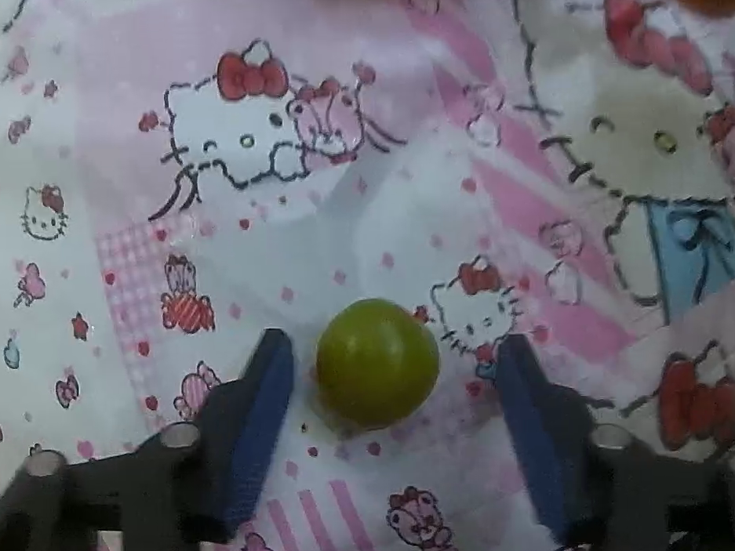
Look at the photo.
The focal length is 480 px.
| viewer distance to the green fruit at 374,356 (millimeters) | 109 |
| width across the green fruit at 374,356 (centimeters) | 3.0 |
